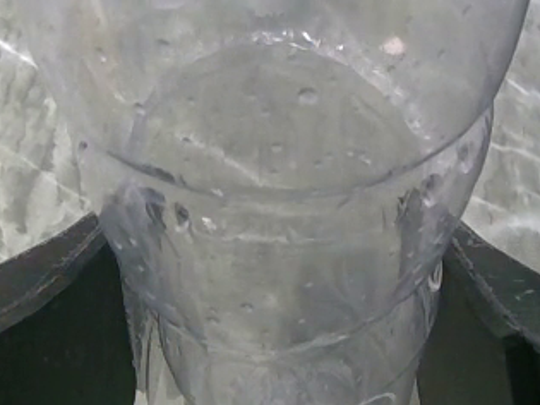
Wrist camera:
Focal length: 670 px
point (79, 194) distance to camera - 27.6 cm
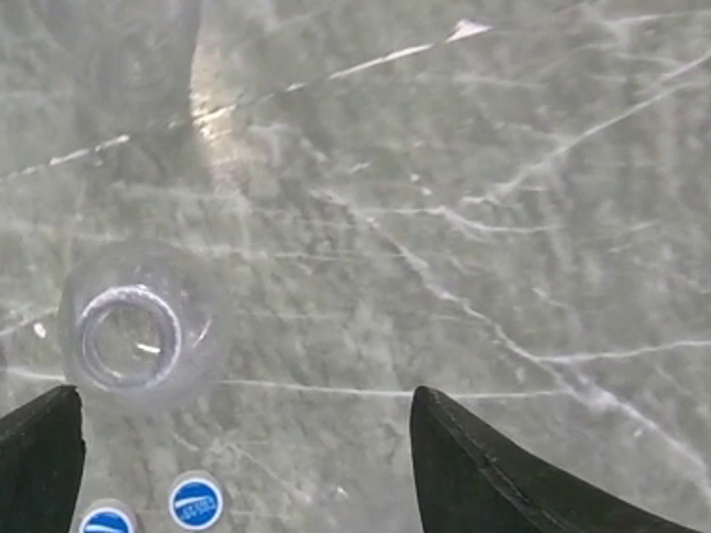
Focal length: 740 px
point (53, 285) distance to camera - 38.8 cm
